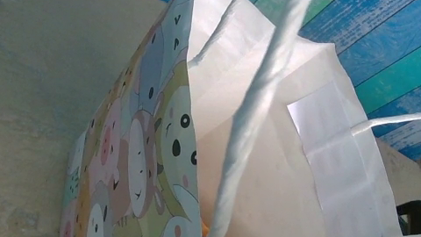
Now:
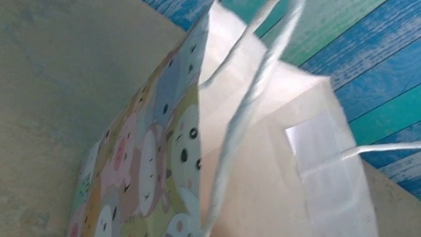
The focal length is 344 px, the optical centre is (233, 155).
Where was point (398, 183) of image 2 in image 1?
[399, 150]
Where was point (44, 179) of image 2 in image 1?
[30, 176]
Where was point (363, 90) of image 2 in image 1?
[362, 57]
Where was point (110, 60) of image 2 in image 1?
[91, 41]
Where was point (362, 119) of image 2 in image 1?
[361, 88]
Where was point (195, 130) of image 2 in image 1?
[186, 117]
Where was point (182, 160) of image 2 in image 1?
[175, 153]
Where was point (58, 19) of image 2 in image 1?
[28, 0]
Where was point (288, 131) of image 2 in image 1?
[290, 107]
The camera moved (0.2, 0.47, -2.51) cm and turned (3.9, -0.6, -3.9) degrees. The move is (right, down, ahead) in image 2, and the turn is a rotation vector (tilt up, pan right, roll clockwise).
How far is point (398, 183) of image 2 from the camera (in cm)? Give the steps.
Same point in image 1: (399, 150)
Lens distortion: small
With the camera's turn undone = (399, 150) rotated by (-3.9, 0.6, 3.9) degrees = (403, 185)
Parallax in x = 403 - 398 = 5 px, too small to triangulate
Depth by eye ~ 90.8 cm
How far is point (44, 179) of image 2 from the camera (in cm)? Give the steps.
Same point in image 1: (30, 176)
Lens distortion: small
With the camera's turn undone = (30, 176) rotated by (-3.9, 0.6, 3.9) degrees = (32, 186)
Parallax in x = 32 - 44 = -12 px
Pixels from centre = 32 - 233 = -201 px
Depth = (focal length * move right - pixels from centre * move ahead) / parallax = (344 * 0.2 - (-201) * (-2.51)) / (-12) = (68.8 - 504.51) / (-12) = -435.71 / (-12) = 36.3 cm
